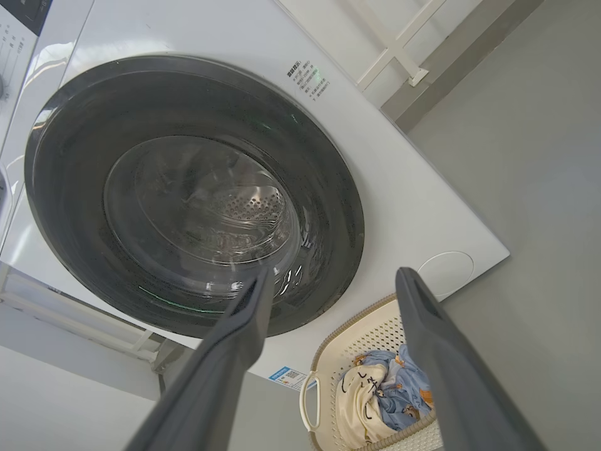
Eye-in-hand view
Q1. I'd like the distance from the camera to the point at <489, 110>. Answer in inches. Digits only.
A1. 31.6

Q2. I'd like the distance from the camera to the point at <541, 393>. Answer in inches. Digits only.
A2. 14.8

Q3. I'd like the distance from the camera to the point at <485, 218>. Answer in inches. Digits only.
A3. 24.0

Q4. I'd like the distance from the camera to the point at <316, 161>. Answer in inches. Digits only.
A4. 14.7

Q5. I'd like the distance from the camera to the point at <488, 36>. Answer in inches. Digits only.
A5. 36.7

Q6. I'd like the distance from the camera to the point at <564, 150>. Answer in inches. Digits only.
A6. 21.5

